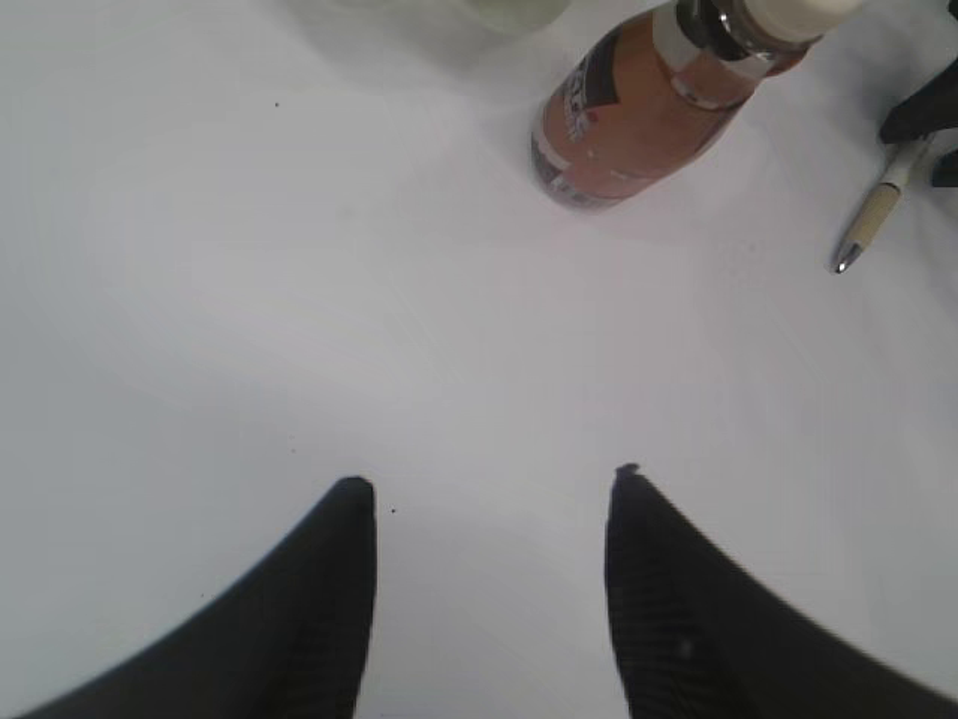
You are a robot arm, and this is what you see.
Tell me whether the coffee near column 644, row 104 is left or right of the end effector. right
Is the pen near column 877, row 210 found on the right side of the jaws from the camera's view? Yes.
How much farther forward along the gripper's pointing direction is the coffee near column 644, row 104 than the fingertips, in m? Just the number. 0.155
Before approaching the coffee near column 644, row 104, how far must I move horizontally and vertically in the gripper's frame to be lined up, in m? right: 0.051, then up: 0.056
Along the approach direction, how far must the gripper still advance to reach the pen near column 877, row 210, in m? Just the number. 0.270
